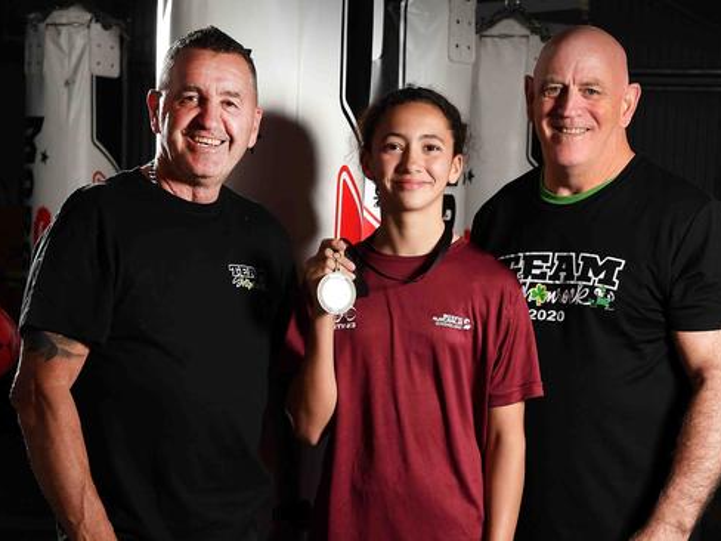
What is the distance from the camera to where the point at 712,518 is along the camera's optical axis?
5.48m

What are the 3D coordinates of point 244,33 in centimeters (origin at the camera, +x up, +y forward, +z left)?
(59, 225, 29)

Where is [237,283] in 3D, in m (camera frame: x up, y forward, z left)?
(-0.02, 1.80, 0.24)

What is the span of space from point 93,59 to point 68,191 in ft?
2.81

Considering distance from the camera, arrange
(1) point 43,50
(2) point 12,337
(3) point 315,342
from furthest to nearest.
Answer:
(1) point 43,50 > (2) point 12,337 > (3) point 315,342

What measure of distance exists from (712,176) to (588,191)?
8601 mm

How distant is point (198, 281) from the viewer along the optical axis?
176cm

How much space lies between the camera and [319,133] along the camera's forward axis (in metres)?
2.33

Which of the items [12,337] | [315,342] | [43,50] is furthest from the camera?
[43,50]

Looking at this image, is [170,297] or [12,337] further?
[12,337]

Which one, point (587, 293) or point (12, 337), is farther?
point (12, 337)

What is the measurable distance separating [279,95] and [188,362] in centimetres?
83

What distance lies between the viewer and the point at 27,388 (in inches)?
65.1

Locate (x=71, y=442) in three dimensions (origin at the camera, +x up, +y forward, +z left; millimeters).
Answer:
(-308, 1633, 516)

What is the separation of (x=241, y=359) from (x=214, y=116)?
19.4 inches

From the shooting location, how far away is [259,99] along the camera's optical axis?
2.26 m

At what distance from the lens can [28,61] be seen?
5.96 meters

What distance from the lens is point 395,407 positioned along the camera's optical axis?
178 cm

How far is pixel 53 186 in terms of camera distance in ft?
19.1

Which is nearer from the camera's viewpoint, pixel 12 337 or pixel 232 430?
pixel 232 430

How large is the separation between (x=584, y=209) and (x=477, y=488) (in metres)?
0.66

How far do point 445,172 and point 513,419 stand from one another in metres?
0.52

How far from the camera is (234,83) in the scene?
1.86m
